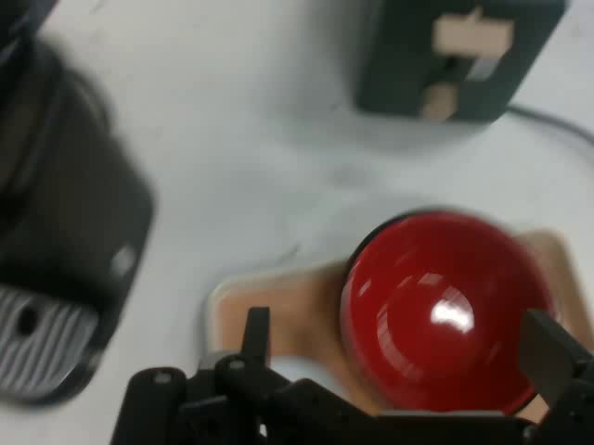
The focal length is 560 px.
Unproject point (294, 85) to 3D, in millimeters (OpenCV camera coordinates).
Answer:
(-3, -132, 544)

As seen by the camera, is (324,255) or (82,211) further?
(324,255)

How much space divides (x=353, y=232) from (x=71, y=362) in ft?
0.818

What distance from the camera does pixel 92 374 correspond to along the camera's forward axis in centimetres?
44.1

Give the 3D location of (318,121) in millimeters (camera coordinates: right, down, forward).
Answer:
(20, -95, 530)

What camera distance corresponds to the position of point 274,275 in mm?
469

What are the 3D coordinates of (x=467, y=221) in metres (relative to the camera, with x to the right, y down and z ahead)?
(0.123, -0.001, 0.408)

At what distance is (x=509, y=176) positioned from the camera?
0.514 metres

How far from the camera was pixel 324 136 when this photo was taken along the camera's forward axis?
1.721ft

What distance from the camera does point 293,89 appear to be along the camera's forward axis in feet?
1.780

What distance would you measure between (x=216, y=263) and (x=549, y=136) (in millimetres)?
331

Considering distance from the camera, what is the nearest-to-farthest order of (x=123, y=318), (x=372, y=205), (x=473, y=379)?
(x=473, y=379) < (x=123, y=318) < (x=372, y=205)

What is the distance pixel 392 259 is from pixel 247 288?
12.2cm

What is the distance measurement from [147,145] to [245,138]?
0.295 feet

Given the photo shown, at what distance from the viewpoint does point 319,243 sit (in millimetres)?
486

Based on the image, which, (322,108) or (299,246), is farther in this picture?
(322,108)

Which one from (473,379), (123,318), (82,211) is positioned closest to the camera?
(82,211)

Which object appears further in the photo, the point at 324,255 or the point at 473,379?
the point at 324,255

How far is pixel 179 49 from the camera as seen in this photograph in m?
0.555

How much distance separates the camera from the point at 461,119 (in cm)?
52.3

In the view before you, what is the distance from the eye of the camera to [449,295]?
44.5 cm

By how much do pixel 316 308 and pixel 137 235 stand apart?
6.22 inches

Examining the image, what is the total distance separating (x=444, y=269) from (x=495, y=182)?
0.119m
